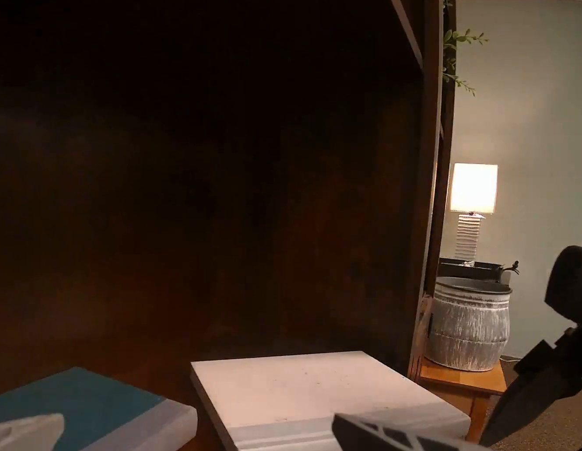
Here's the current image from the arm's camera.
Which would the camera see as farther away: the spot at pixel (496, 341) or the spot at pixel (383, 345)?
The spot at pixel (496, 341)

How far does the spot at pixel (349, 124) lie from the point of view of this shot (m)?
Approximately 0.618m

How far does the camera sit from the spot at pixel (275, 351) (m)?
Approximately 0.612m

